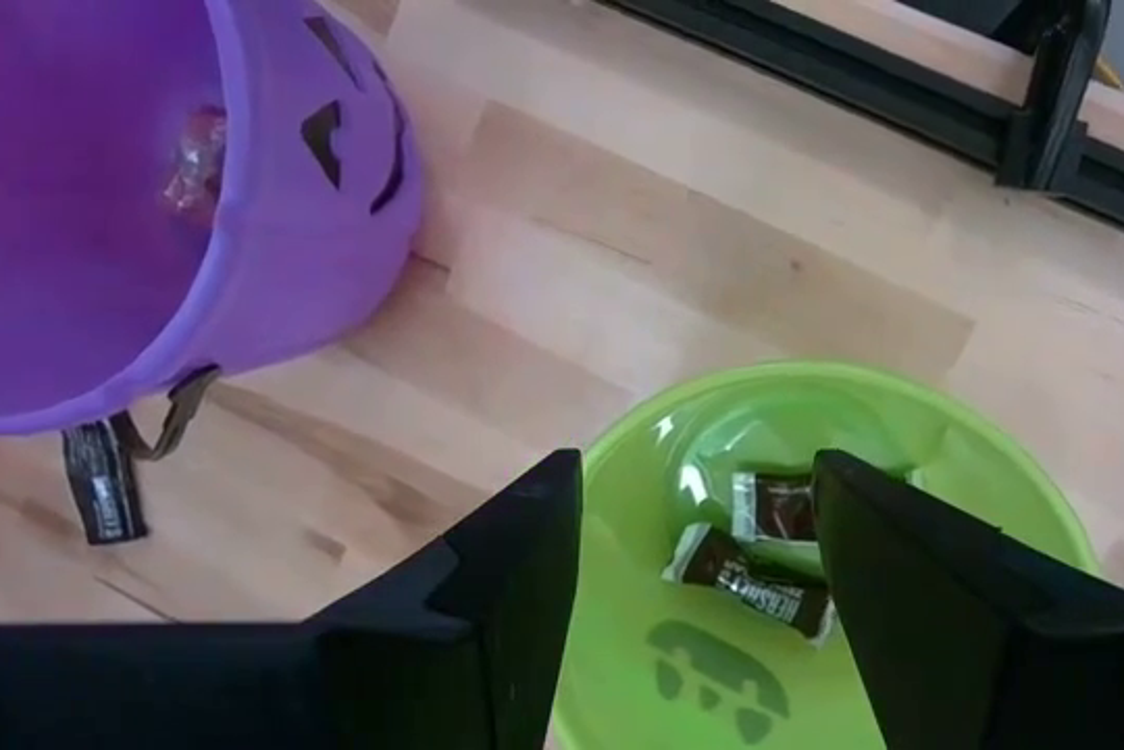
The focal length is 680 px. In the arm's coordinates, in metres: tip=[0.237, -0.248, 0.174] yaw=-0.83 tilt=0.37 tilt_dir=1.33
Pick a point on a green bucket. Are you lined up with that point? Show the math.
Green bucket: pixel (687, 676)
Going straight down, the gripper lands at: (767, 394)
Error right in the image ≈ -0.026 m
Error up in the image ≈ -0.101 m
Image right, in the arm's axes = (cos(yaw), sin(yaw)) = (cos(-0.83), sin(-0.83)) = (0.675, -0.738)
Image up, in the arm's axes = (-sin(yaw), cos(yaw)) = (0.738, 0.675)
Move = error right × image right + error up × image up = -0.026 × (0.675, -0.738) + (-0.101) × (0.738, 0.675) = (-0.092, -0.049) m
New position = tip + move = (0.237, -0.248) + (-0.092, -0.049) = (0.145, -0.297) m
Length of the move = √((-0.092)² + (-0.049)²) = 0.104 m
Lined up (within 0.02 m)? 0.104 ≥ 0.02, so no
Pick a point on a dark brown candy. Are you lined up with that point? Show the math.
Dark brown candy: pixel (710, 563)
Going straight down, the gripper lands at: (767, 394)
Error right in the image ≈ -0.021 m
Error up in the image ≈ -0.067 m
Image right, in the arm's axes = (cos(yaw), sin(yaw)) = (cos(-0.83), sin(-0.83)) = (0.675, -0.738)
Image up, in the arm's axes = (-sin(yaw), cos(yaw)) = (0.738, 0.675)
Move = error right × image right + error up × image up = -0.021 × (0.675, -0.738) + (-0.067) × (0.738, 0.675) = (-0.064, -0.030) m
New position = tip + move = (0.237, -0.248) + (-0.064, -0.030) = (0.173, -0.278) m
Length of the move = √((-0.064)² + (-0.030)²) = 0.071 m
Lined up (within 0.02 m)? 0.071 ≥ 0.02, so no
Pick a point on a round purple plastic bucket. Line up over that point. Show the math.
Round purple plastic bucket: pixel (138, 298)
Going straight down, the gripper lands at: (767, 394)
Error right in the image ≈ -0.262 m
Error up in the image ≈ 0.040 m
Image right, in the arm's axes = (cos(yaw), sin(yaw)) = (cos(-0.83), sin(-0.83)) = (0.675, -0.738)
Image up, in the arm's axes = (-sin(yaw), cos(yaw)) = (0.738, 0.675)
Move = error right × image right + error up × image up = -0.262 × (0.675, -0.738) + 0.040 × (0.738, 0.675) = (-0.147, 0.220) m
New position = tip + move = (0.237, -0.248) + (-0.147, 0.220) = (0.090, -0.028) m
Length of the move = √((-0.147)² + 0.220²) = 0.265 m
Lined up before moving (within 0.02 m)? 0.265 ≥ 0.02, so no
